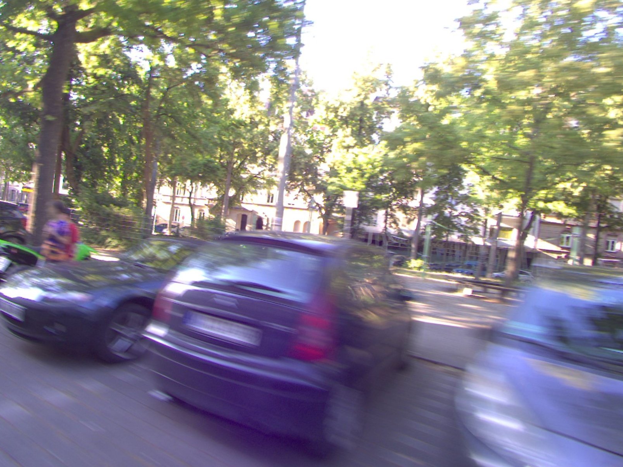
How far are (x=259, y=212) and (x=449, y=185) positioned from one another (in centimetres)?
2600

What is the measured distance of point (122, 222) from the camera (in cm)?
1473

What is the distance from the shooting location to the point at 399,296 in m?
4.30

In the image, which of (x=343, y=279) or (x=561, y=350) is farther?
(x=561, y=350)

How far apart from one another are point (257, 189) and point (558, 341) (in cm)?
4391

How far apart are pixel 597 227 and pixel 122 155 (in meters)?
38.7

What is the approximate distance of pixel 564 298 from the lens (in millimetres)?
2749

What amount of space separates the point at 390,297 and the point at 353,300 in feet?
3.88

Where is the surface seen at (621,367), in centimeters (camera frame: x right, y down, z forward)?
(294, 124, 378)

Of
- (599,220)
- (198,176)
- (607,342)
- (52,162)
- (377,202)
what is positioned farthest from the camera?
(599,220)

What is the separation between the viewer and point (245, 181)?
44.6 m

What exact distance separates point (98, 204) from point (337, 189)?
12720mm

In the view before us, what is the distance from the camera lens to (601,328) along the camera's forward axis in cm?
394

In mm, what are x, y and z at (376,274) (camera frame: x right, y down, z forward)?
(594, 363, 3547)

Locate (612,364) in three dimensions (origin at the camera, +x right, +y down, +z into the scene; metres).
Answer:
(2.90, 1.22, 3.82)

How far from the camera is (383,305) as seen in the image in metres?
3.54

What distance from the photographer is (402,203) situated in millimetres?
35670

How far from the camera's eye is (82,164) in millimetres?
24016

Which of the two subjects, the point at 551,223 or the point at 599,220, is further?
the point at 551,223

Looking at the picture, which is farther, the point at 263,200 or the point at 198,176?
the point at 263,200

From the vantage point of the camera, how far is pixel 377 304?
337 cm

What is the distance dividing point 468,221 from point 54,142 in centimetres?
3645

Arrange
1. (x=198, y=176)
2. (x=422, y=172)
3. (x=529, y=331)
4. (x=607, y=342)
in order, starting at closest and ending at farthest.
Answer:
(x=529, y=331) < (x=607, y=342) < (x=422, y=172) < (x=198, y=176)
